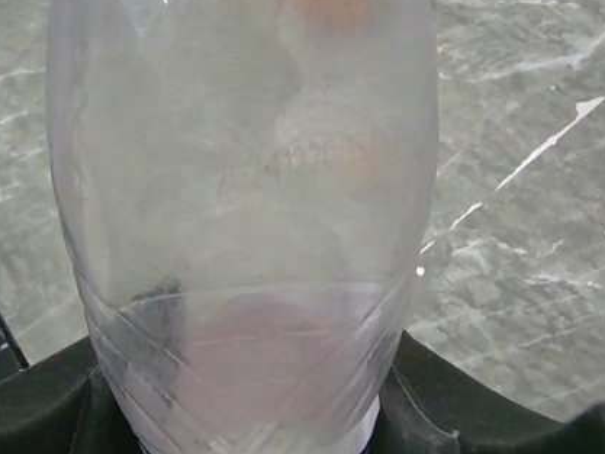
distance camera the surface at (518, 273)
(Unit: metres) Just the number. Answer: 0.409
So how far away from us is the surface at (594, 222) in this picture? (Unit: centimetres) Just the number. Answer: 41.1
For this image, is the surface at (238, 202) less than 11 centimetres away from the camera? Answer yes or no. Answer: Yes
